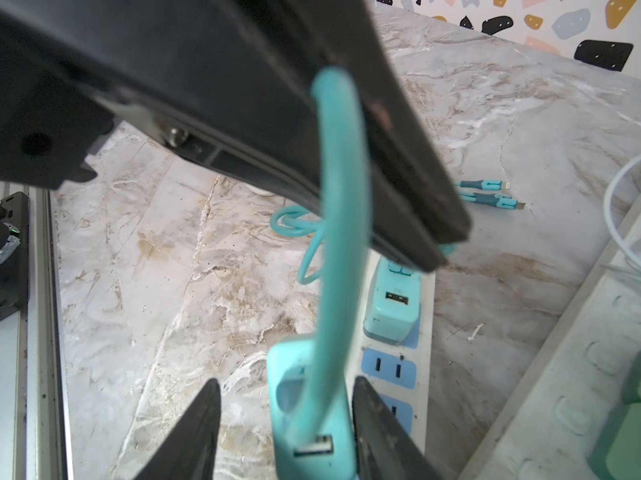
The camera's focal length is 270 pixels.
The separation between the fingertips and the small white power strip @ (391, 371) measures eleven centimetres.
